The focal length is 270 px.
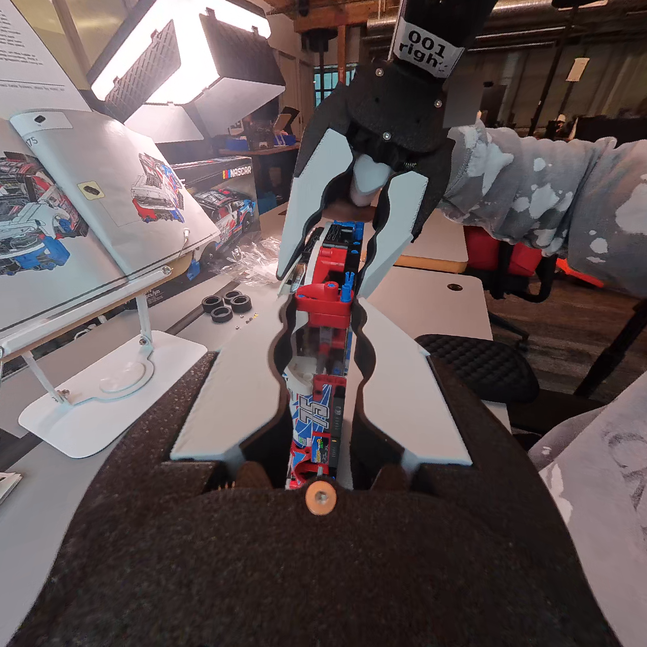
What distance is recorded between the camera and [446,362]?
43.3cm

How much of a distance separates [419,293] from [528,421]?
12.87 inches

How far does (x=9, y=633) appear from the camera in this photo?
0.728 feet

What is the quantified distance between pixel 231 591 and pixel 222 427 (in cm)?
3.3

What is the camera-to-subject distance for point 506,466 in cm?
6.1

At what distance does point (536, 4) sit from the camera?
14.313ft

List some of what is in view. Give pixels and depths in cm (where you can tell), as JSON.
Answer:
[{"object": "white stand", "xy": [105, 402], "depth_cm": 40.1}, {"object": "open instruction booklet", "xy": [87, 210], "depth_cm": 32.2}, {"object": "brick-built toy car model", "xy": [322, 402], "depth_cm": 20.3}, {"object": "bright studio light", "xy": [185, 59]}, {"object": "grey table", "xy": [430, 311], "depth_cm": 58.2}]

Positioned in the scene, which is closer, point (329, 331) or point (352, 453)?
point (329, 331)

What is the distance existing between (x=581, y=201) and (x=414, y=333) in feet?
0.995

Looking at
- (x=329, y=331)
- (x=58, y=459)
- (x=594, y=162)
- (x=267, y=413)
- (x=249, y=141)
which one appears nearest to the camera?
(x=267, y=413)

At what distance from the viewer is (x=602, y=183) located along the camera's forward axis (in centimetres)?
25.0

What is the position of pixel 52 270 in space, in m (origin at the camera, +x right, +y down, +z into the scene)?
(-0.294, -0.058, 0.295)

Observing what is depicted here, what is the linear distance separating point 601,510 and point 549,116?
7025 millimetres

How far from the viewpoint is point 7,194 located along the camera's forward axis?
274 millimetres

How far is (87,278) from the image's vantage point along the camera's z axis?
0.316 metres

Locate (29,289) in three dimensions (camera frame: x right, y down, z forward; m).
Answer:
(-0.303, -0.035, 0.280)

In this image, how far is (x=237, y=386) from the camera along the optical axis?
8.1cm

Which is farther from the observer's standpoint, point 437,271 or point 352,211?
point 437,271
